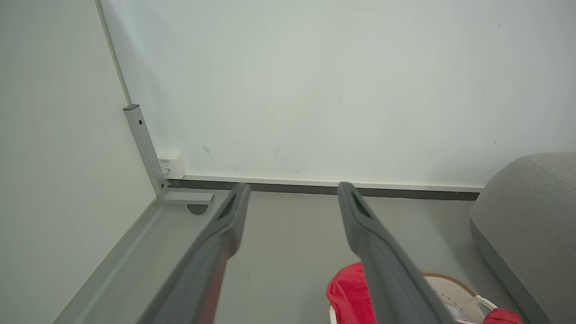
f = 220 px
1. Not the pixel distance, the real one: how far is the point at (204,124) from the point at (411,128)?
70.4 cm
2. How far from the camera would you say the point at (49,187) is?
39.4 cm
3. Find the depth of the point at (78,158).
45.2 cm
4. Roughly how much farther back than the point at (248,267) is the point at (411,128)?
11.7 cm
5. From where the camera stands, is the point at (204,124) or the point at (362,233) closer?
The point at (362,233)
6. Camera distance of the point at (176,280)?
6.2 cm
